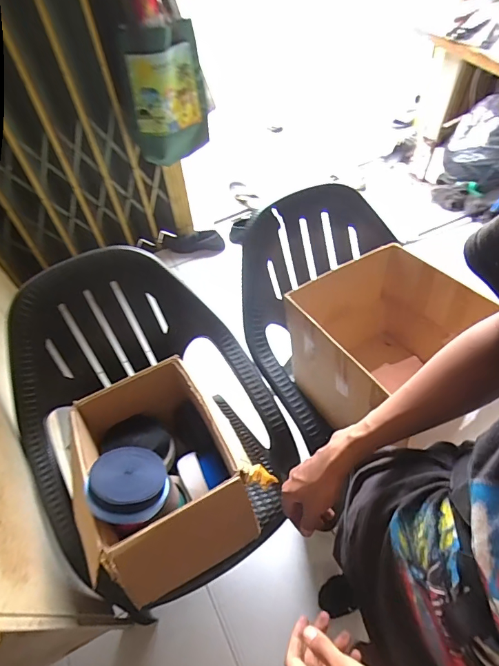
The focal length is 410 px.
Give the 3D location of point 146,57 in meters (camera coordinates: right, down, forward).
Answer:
(-0.309, -0.826, 1.220)

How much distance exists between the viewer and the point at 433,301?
1.022 metres

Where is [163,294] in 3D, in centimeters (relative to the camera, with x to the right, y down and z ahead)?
(-21.9, -9.8, 103.8)

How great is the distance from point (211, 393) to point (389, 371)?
0.523m

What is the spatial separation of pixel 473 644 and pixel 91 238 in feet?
5.569

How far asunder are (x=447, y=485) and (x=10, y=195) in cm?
155.3

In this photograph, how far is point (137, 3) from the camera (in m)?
1.113

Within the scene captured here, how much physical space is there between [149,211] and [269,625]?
1.531 metres

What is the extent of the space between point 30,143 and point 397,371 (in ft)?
4.446

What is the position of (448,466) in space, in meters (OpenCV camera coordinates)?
(0.194, 0.130, 0.396)

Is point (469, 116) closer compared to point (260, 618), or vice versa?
point (260, 618)

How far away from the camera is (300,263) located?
112.1 centimetres

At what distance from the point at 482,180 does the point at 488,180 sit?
0.026 meters

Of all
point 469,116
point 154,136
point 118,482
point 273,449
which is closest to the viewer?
point 118,482

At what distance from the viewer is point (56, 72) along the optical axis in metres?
1.209

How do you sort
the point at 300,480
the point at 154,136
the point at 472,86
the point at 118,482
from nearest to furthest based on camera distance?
the point at 300,480
the point at 118,482
the point at 154,136
the point at 472,86

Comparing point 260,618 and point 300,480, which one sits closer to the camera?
point 300,480

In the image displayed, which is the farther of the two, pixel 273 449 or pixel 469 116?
pixel 469 116

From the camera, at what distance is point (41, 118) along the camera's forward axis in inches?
50.19

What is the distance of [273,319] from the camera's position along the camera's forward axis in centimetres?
113.4

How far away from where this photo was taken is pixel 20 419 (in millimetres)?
938

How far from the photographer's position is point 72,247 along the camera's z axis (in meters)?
1.647

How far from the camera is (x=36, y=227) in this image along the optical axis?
1.526m
